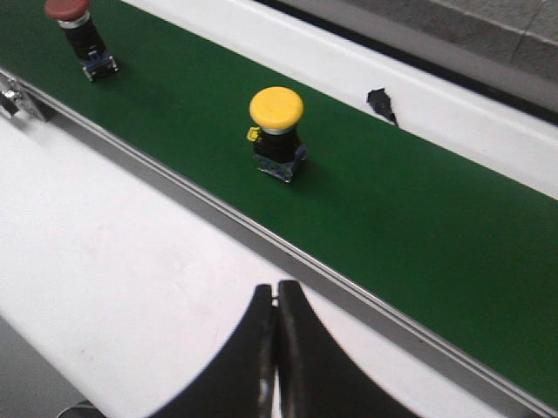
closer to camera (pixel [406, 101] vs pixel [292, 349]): pixel [292, 349]
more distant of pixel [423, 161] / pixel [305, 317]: pixel [423, 161]
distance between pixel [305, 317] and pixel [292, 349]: 1.2cm
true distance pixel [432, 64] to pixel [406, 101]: 6.1cm
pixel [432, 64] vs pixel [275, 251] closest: pixel [275, 251]
